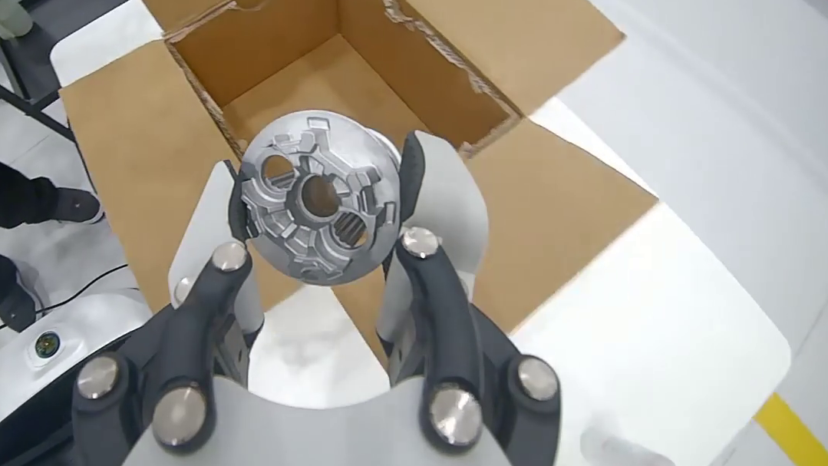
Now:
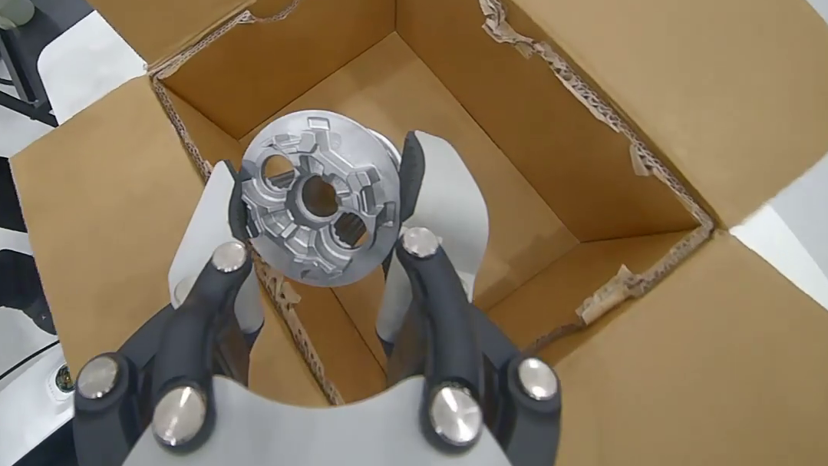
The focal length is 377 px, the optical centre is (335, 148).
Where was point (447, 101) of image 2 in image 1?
[376, 79]
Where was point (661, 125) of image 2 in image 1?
[483, 61]
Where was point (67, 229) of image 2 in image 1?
[106, 131]
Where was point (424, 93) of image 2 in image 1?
[360, 74]
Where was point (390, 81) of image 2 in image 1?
[335, 66]
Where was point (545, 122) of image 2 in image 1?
[428, 74]
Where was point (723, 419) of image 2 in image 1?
[520, 215]
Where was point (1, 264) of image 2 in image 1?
out of view
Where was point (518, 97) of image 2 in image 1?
[412, 60]
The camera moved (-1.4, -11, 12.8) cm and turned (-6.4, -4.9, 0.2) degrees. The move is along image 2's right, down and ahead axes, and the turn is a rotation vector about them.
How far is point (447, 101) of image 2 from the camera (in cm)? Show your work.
In image 1: (376, 79)
Lens distortion: small
With the camera's turn undone = (376, 79) rotated by (6.4, 4.9, -0.2) degrees = (410, 33)
Shift in y = 33 − 101 = -68 px
Pixels from centre = 33 − 148 = -115 px
Depth = (focal length × move down − pixels from centre × move ahead) ÷ shift = (377 × (-11) − (-115) × 12.8) ÷ (-68) = (-4147 − (-1472)) ÷ (-68) = -2675 ÷ (-68) = 39.3 cm
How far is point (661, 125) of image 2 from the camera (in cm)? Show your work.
In image 1: (483, 61)
Lens distortion: too large to triangulate
Depth ≈ 20.5 cm
